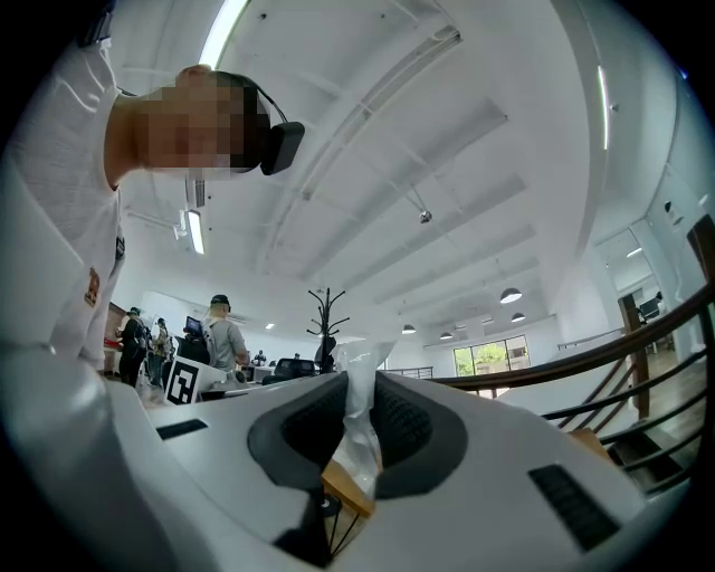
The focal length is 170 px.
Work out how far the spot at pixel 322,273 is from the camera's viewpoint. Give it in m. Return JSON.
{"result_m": 5.62}
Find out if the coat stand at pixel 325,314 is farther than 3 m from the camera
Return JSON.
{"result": false}
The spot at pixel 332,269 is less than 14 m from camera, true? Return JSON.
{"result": true}
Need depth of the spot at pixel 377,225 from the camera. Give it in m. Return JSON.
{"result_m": 3.87}
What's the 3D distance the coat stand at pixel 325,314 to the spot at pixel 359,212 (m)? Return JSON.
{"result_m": 2.77}
